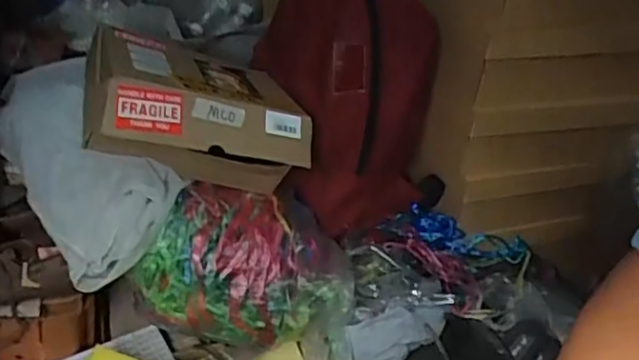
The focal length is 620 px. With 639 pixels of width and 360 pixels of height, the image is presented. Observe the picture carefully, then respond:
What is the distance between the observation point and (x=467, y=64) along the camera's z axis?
38.74 inches

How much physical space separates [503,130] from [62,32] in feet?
2.354

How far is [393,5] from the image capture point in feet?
2.665

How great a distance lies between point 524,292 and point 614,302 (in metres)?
0.654

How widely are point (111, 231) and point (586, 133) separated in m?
0.684

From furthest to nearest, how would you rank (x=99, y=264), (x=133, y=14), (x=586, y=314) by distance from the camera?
(x=133, y=14)
(x=99, y=264)
(x=586, y=314)

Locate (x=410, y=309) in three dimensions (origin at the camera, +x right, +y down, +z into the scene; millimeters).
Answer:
(132, 187, 899)

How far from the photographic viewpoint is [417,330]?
0.889m

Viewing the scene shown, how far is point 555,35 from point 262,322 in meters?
0.529

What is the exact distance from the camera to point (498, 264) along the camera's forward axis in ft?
3.297

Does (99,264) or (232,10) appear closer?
(99,264)

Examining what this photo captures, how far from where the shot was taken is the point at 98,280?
2.418ft

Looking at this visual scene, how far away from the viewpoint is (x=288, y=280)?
2.660ft

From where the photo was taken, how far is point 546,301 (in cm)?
97.3

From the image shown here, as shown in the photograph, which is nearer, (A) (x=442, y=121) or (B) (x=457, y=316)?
(B) (x=457, y=316)

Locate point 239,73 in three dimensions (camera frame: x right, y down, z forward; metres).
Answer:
(-0.108, -0.144, 0.839)

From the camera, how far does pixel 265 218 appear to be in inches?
32.79

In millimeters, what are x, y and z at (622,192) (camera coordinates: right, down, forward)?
(499, 21, 1021)

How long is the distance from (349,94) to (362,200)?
0.171 metres

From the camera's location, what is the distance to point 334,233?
946 millimetres

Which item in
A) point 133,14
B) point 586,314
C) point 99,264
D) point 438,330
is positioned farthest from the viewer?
point 133,14

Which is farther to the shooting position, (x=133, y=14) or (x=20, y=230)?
(x=133, y=14)

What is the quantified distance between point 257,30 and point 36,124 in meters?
0.345
